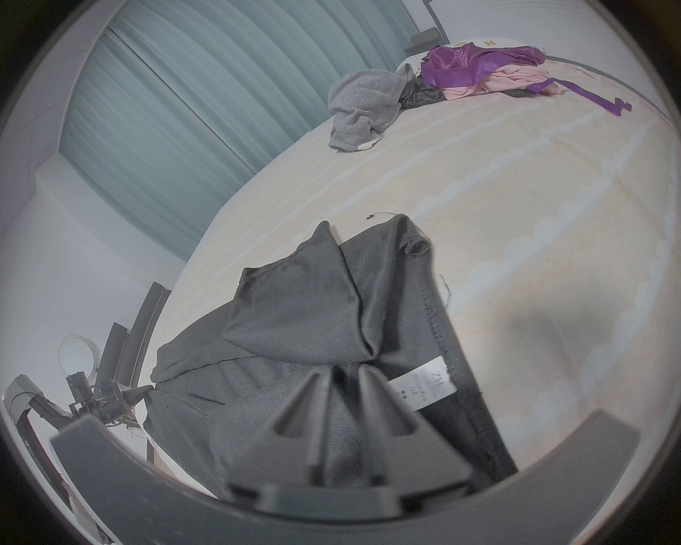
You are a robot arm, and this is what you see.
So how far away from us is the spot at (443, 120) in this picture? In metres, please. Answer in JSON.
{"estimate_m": 0.20}

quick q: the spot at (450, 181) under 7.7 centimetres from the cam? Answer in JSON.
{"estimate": false}

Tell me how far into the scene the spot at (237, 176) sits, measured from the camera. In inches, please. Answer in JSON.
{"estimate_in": 54}

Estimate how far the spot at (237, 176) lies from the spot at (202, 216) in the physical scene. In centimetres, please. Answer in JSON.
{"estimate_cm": 63}

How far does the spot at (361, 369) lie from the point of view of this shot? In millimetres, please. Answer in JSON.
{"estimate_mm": 105}

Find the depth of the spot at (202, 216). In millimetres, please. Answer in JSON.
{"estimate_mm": 1594}

